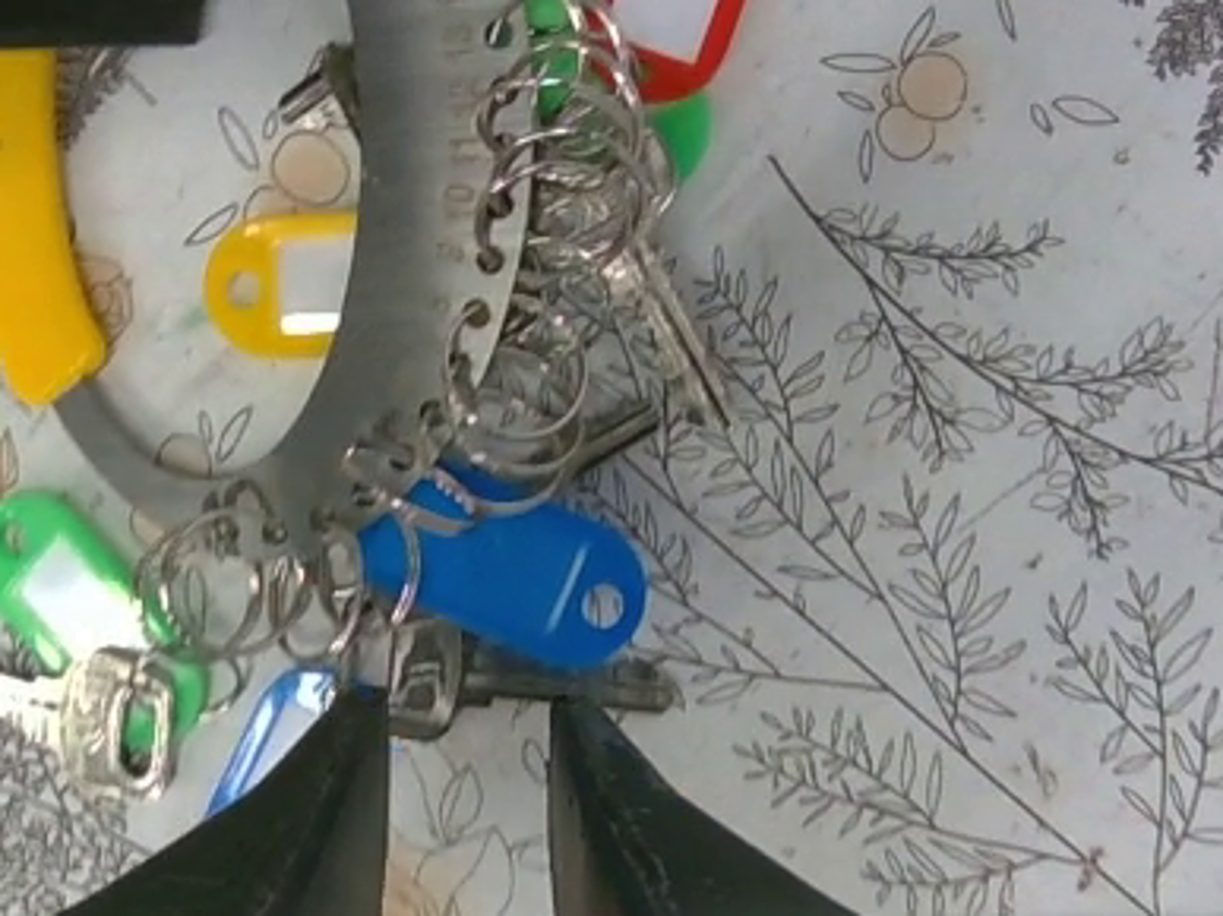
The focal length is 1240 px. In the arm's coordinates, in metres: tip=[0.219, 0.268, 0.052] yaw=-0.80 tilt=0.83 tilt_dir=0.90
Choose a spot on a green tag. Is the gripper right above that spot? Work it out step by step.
Green tag: at (58, 589)
Where the gripper would land: (511, 674)
Offset right in the picture ≈ -0.074 m
Offset up in the picture ≈ 0.012 m
Picture right, in the arm's axes = (cos(yaw), sin(yaw)) = (cos(-0.80), sin(-0.80)) = (0.697, -0.717)
Picture up, in the arm's axes = (-sin(yaw), cos(yaw)) = (0.717, 0.697)
Move = offset right * picture right + offset up * picture up = -0.074 * (0.697, -0.717) + 0.012 * (0.717, 0.697) = (-0.043, 0.061) m
New position = tip + move = (0.219, 0.268) + (-0.043, 0.061) = (0.176, 0.329) m
Length of the move = sqrt((-0.043)^2 + 0.061^2) = 0.075 m
Lined up (within 0.02 m)? 0.075 >= 0.02, so no
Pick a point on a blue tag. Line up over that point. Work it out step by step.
Blue tag: at (510, 579)
Where the gripper would land: (511, 674)
Offset right in the picture ≈ 0.000 m
Offset up in the picture ≈ 0.015 m
Picture right, in the arm's axes = (cos(yaw), sin(yaw)) = (cos(-0.80), sin(-0.80)) = (0.697, -0.717)
Picture up, in the arm's axes = (-sin(yaw), cos(yaw)) = (0.717, 0.697)
Move = offset right * picture right + offset up * picture up = 0.000 * (0.697, -0.717) + 0.015 * (0.717, 0.697) = (0.011, 0.010) m
New position = tip + move = (0.219, 0.268) + (0.011, 0.010) = (0.230, 0.278) m
Length of the move = sqrt(0.011^2 + 0.010^2) = 0.015 m
Already lined up (within 0.02 m)? 0.015 < 0.02, so yes
